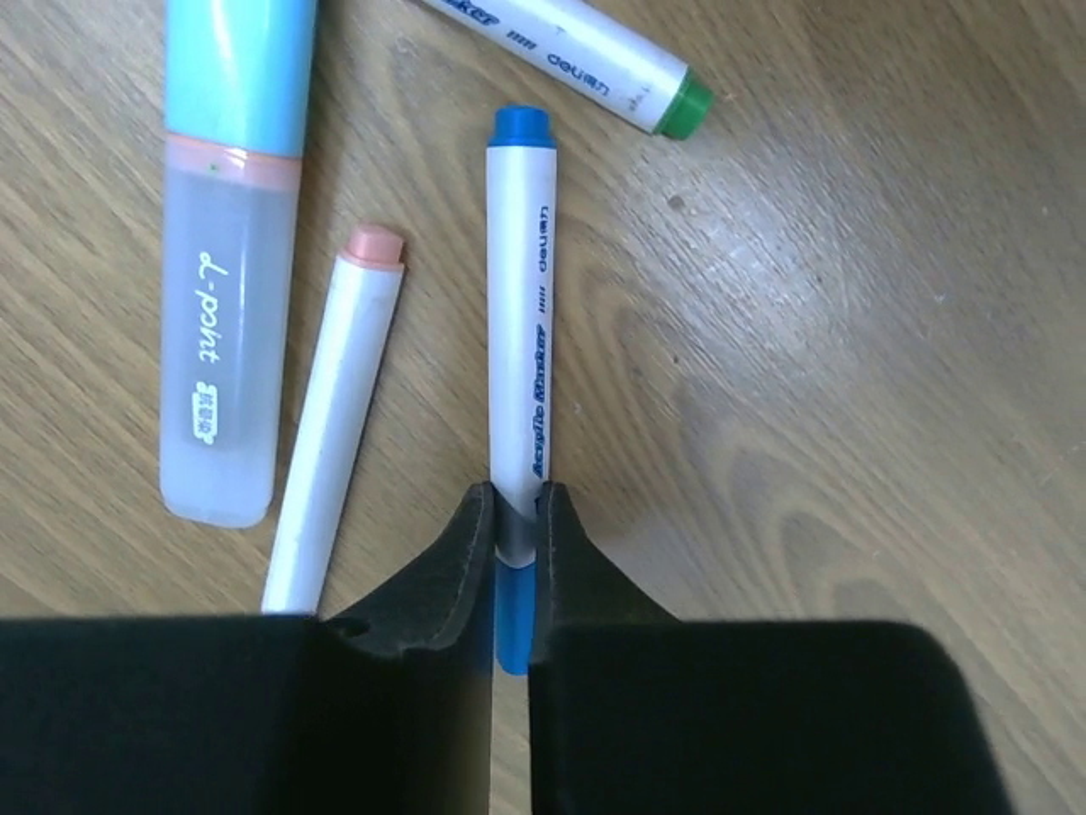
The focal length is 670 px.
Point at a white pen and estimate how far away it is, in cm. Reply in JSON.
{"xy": [367, 272], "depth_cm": 13.0}
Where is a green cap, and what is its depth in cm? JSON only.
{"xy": [691, 102], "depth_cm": 11.8}
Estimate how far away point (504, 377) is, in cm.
13.3
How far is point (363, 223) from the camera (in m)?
0.133
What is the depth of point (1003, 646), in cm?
16.4
